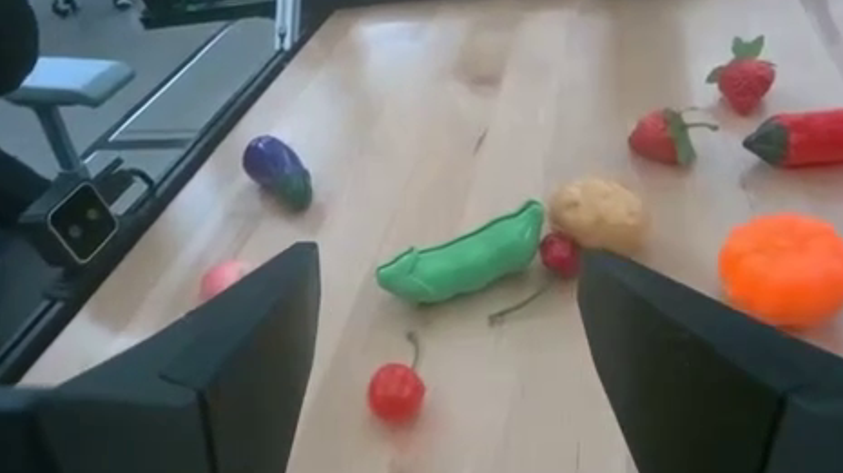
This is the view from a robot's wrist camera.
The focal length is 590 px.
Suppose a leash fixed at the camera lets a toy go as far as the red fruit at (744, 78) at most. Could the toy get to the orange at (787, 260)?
Yes.

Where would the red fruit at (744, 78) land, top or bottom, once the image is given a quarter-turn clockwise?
Bottom.

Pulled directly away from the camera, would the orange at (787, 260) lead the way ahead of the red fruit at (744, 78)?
No.

